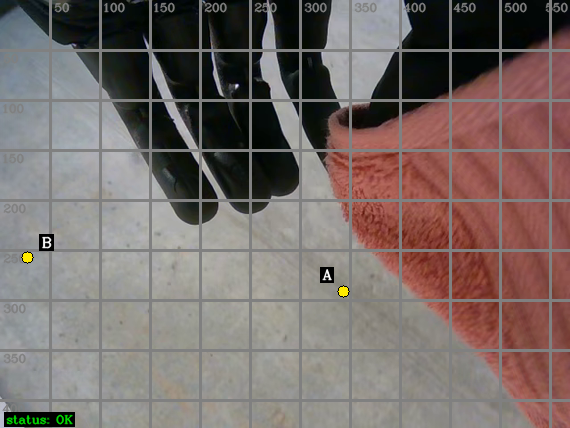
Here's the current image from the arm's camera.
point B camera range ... 788 millimetres
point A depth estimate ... 726 millimetres
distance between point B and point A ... 713 millimetres
